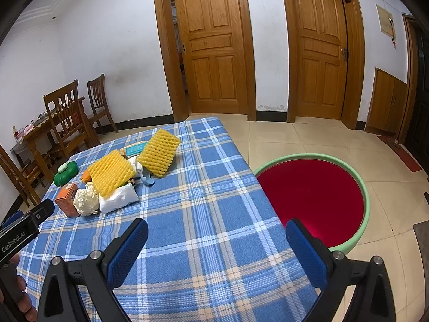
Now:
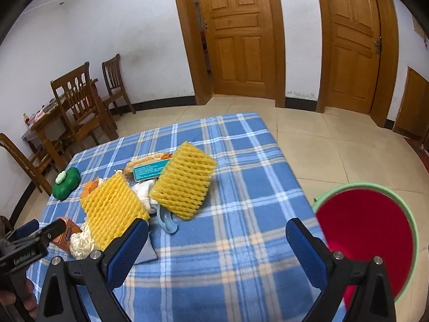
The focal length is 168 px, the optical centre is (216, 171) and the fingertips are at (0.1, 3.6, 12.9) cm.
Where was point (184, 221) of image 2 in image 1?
[158, 179]
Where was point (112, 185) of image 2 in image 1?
[111, 156]
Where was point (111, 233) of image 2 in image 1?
[109, 182]
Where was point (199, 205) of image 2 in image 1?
[168, 166]
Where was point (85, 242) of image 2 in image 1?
[87, 193]
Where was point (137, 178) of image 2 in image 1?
[128, 154]
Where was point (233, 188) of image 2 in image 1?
[192, 158]
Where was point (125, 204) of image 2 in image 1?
[120, 165]
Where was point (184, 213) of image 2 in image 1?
[158, 171]
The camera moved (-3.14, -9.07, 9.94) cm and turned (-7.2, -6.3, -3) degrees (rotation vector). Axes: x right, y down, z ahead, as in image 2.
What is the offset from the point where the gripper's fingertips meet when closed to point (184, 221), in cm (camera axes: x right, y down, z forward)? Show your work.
Match in image 1: (158, 179)
Lens distortion: small
With the camera's turn undone = (158, 179) rotated by (7.2, 6.3, 3) degrees = (178, 155)
Shift in y = 155 - 221 = -66 px
Pixels from centre = 155 - 171 = -16 px
Depth = (focal length · move down - pixels from centre · move ahead) / shift = (168 · (-9.07) - (-16) · 9.94) / (-66) = (-1523.76 - (-159.04)) / (-66) = -1364.72 / (-66) = 20.7 cm
Right of the camera ≈ -4.1 cm
Down from the camera ≈ 6.4 cm
From the fingertips = (right, down, depth) - fingertips = (-4.1, 6.4, 20.7) - (0.1, 3.6, 12.9) = (-4.2, 2.8, 7.8) cm
Would closing now pinch that exact spot? no
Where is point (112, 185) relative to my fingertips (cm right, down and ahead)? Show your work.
Match in image 1: (111, 156)
Lens distortion: too large to triangulate
Estimated depth ≈ 18.6 cm
Right of the camera ≈ -13.4 cm
Down from the camera ≈ 1.7 cm
From the fingertips = (right, down, depth) - fingertips = (-13.4, 1.7, 18.6) - (0.1, 3.6, 12.9) = (-13.5, -1.9, 5.7) cm
Would closing now pinch that exact spot? no
